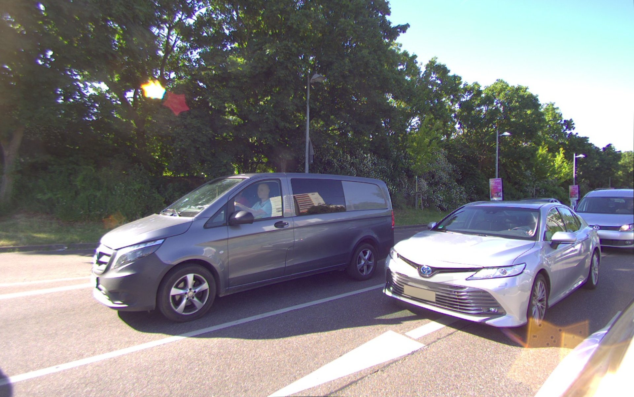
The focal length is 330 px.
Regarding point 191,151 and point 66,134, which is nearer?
point 191,151

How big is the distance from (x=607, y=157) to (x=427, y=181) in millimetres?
40068

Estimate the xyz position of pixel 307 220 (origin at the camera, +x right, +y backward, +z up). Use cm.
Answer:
(-8, -507, -39)

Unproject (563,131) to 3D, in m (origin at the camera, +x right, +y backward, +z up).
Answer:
(36.81, -48.10, 8.90)

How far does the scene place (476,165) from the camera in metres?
29.2

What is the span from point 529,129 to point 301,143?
885 inches

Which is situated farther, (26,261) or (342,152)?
(342,152)

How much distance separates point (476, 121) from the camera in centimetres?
2792

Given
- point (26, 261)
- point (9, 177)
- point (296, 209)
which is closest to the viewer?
point (296, 209)

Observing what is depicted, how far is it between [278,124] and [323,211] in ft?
30.7

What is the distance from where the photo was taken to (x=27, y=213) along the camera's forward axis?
11.2m

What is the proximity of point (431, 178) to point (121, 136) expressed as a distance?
21.4m

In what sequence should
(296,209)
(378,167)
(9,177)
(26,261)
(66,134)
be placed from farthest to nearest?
1. (378,167)
2. (66,134)
3. (9,177)
4. (26,261)
5. (296,209)

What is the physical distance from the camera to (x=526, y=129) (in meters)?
27.3

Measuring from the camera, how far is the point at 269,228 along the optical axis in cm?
464

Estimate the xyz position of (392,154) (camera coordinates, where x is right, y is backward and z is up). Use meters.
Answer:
(6.13, -25.36, 3.00)

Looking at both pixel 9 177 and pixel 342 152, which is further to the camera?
pixel 342 152

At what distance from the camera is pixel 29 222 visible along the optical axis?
10605 mm

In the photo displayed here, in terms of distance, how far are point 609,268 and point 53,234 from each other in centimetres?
1448

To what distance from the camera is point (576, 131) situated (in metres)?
46.8

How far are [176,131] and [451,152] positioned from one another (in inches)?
998

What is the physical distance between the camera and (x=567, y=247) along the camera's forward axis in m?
4.44

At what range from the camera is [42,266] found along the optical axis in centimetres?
674
